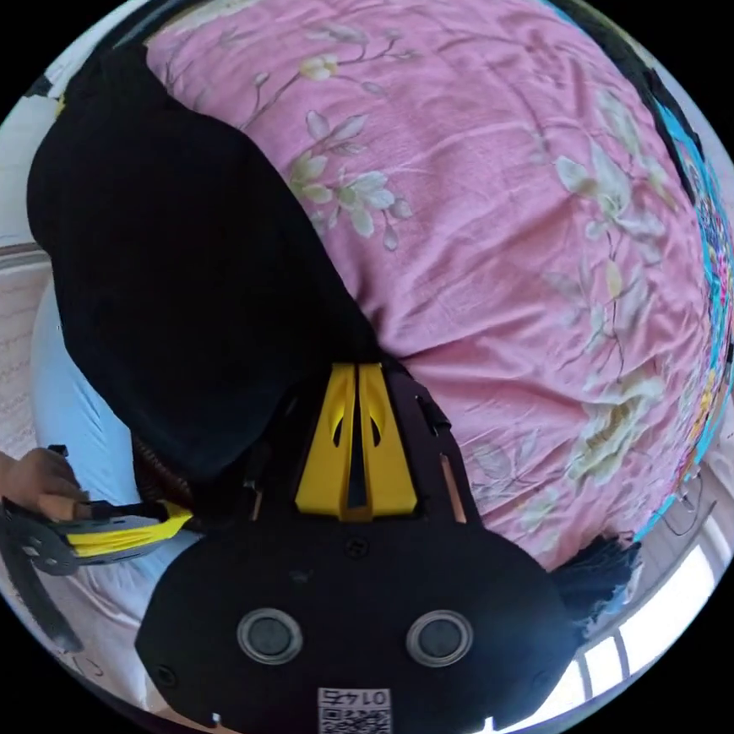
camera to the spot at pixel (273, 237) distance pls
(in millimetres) 127mm
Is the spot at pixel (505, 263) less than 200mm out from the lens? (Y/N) Y
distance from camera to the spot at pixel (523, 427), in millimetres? 187mm
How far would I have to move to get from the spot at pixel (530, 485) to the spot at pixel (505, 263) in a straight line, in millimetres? 235mm
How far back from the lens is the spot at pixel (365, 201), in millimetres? 124mm
